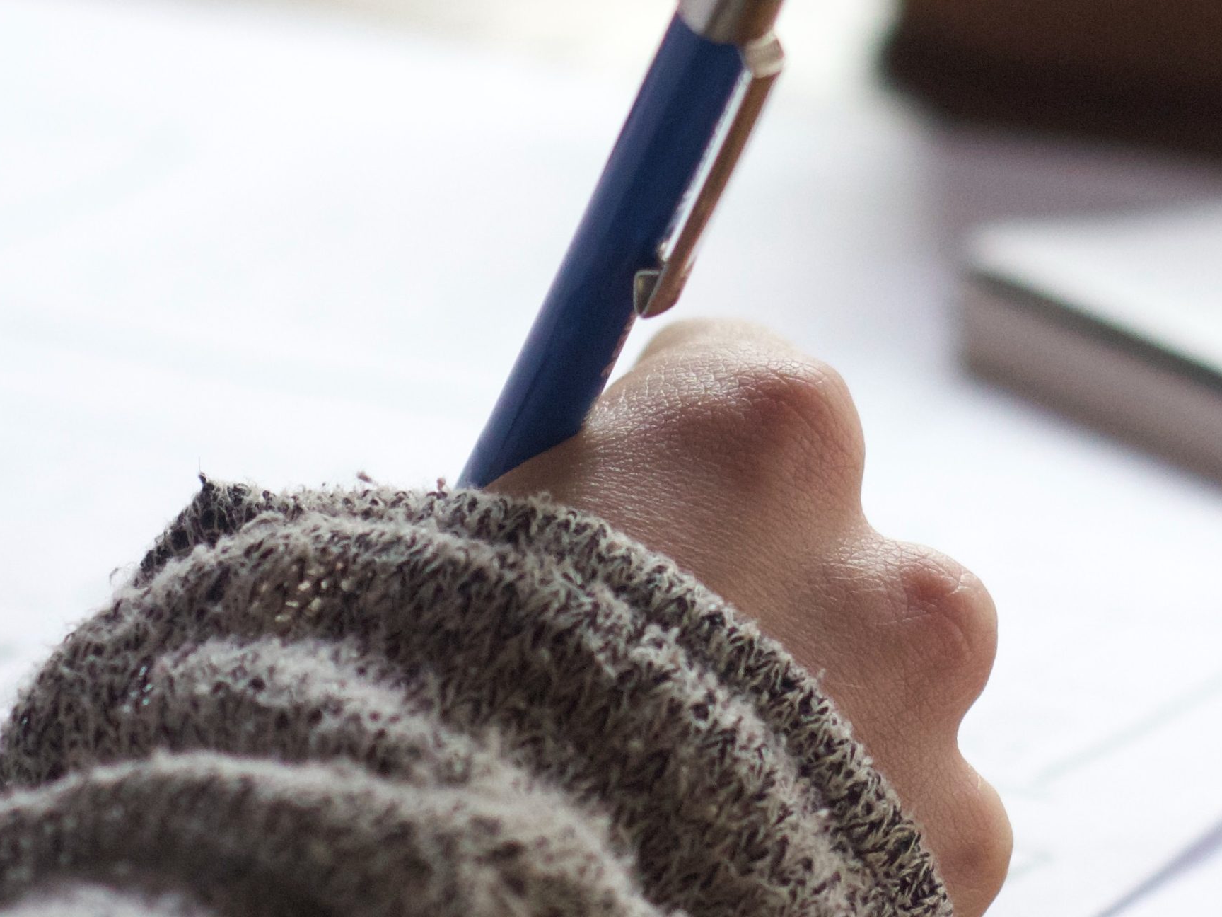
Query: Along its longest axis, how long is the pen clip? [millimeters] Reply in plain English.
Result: About 37 mm, I think.
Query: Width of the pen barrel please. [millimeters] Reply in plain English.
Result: About 10 mm across.
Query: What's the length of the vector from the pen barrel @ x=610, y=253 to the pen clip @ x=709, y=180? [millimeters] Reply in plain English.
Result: Best guess: 15 mm.
